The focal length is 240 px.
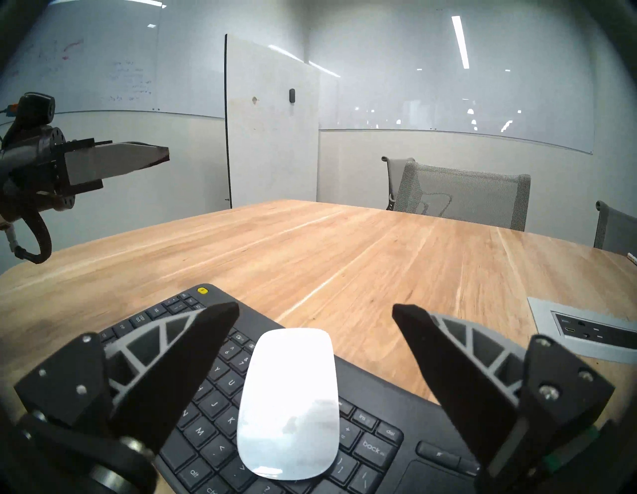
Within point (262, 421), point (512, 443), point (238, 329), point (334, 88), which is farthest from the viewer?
point (334, 88)

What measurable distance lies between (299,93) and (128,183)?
1.79m

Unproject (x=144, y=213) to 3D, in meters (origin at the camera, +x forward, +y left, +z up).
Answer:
(1.676, 1.264, 0.209)

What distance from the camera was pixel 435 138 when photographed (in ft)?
7.47

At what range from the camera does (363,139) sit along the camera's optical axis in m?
2.70

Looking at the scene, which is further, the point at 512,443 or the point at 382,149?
the point at 382,149

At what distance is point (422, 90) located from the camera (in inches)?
87.31

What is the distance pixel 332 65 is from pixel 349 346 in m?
3.28

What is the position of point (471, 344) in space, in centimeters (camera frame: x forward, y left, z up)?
(7.0, -4.9, -3.2)

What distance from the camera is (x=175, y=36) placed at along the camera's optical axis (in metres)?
1.47

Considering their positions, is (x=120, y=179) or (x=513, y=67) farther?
(x=513, y=67)

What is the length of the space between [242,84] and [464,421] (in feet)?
7.46

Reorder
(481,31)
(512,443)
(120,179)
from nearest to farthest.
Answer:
(512,443)
(120,179)
(481,31)

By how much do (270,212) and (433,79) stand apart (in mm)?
2402

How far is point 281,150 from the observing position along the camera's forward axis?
7.770 feet

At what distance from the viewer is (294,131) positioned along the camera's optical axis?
244.7 cm

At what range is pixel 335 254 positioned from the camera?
45.0 cm

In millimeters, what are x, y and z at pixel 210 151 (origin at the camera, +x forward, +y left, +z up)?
(2010, 902, 778)

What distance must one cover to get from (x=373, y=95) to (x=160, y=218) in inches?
95.70

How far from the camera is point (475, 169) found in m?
2.14

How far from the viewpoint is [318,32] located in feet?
8.62

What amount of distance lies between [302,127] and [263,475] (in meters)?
2.78

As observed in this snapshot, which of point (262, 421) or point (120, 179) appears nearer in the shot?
point (262, 421)
